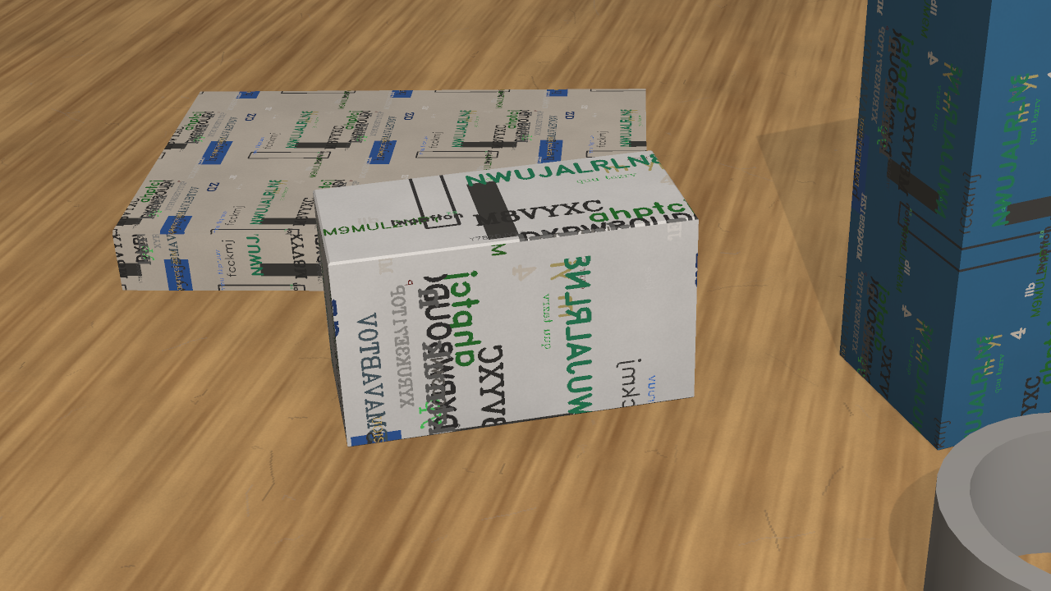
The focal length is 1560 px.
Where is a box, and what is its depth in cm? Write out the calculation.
Position in the image: (507, 295)
Edges: (327, 318), (696, 275)
Apparent span = sqrt((696 - 327)^2 + (318 - 275)^2) = 371 px
True span ≈ 13.2 cm
Depth = focal length * true span / apparent span = 1560 * 13.2 / 371 = 55.5 cm
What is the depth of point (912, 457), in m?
0.549
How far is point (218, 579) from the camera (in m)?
0.504
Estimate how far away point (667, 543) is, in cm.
51.2
